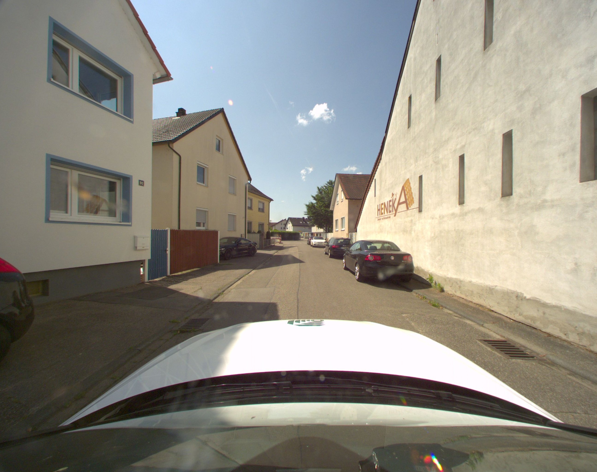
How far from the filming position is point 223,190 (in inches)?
657

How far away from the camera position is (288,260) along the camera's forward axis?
1385cm

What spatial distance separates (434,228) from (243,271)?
7.26m

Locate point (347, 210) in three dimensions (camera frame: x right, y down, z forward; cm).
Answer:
(446, -236, 2235)

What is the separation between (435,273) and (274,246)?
85.5ft

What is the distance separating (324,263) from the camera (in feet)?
39.5

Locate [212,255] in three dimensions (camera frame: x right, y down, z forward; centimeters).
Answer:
(-443, 99, 1102)

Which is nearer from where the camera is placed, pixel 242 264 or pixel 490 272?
pixel 490 272

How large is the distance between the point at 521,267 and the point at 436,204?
2.98m

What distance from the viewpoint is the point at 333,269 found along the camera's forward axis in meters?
10.0

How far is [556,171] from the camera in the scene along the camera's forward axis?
11.5 ft

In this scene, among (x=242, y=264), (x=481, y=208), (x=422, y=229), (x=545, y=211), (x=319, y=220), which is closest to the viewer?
(x=545, y=211)

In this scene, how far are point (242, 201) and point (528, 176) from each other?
17.9m

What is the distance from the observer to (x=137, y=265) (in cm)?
663

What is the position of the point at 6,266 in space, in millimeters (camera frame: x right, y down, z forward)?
(-3516, 368, 2653)

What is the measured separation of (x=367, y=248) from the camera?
7.14 metres

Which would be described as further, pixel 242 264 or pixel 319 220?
pixel 319 220

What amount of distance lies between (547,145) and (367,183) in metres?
9.99

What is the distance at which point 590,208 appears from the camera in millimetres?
3075

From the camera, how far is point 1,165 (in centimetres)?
406

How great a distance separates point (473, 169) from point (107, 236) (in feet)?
29.9

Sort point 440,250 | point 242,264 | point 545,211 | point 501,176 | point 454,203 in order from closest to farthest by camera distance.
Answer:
point 545,211, point 501,176, point 454,203, point 440,250, point 242,264

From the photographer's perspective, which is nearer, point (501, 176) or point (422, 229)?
point (501, 176)
